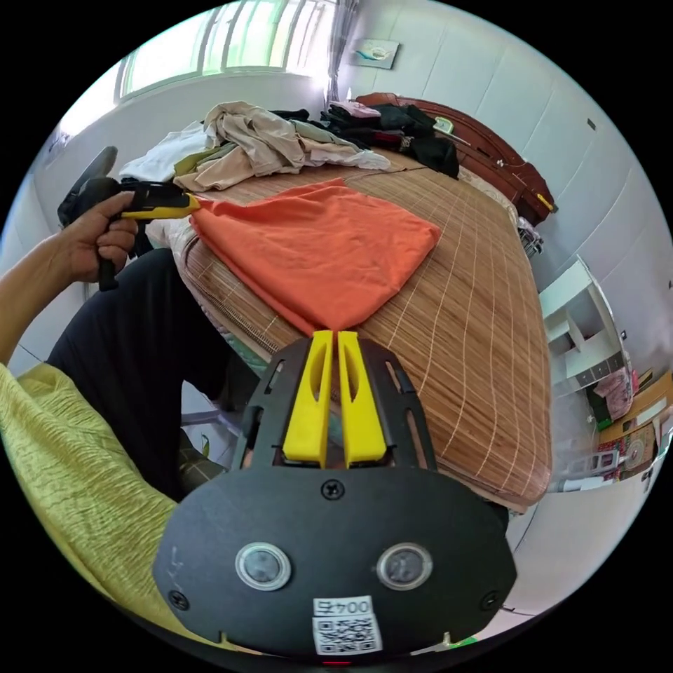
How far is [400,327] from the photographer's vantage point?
9.03 inches

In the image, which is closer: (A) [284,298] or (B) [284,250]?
(A) [284,298]

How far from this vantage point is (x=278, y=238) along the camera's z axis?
24.5cm

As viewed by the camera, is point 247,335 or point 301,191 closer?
point 247,335

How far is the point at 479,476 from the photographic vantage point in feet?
0.518

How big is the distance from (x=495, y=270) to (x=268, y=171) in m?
0.689

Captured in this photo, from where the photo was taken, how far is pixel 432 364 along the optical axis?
209 millimetres

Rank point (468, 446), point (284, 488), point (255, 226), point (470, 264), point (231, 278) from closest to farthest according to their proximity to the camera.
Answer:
point (284, 488)
point (468, 446)
point (231, 278)
point (255, 226)
point (470, 264)

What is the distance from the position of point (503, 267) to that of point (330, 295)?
0.595 meters

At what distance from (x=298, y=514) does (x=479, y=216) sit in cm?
105.1

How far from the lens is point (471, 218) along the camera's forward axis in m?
0.574

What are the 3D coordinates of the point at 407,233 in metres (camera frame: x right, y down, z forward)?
(0.139, -0.213, 0.338)

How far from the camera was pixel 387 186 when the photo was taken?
0.502 m

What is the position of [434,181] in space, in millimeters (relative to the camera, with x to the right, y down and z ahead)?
(494, -813, 725)

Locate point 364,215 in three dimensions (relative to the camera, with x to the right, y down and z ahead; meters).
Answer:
(0.053, -0.247, 0.338)

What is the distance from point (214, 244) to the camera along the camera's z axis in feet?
0.697

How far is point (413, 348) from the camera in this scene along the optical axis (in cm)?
21.5

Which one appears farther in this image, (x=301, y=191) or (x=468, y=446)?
(x=301, y=191)

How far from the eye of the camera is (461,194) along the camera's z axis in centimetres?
75.2

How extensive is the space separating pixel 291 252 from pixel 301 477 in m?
0.247

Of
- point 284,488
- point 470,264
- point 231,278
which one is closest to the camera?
point 284,488

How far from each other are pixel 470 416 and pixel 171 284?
0.435 meters

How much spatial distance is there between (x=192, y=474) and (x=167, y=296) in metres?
0.239
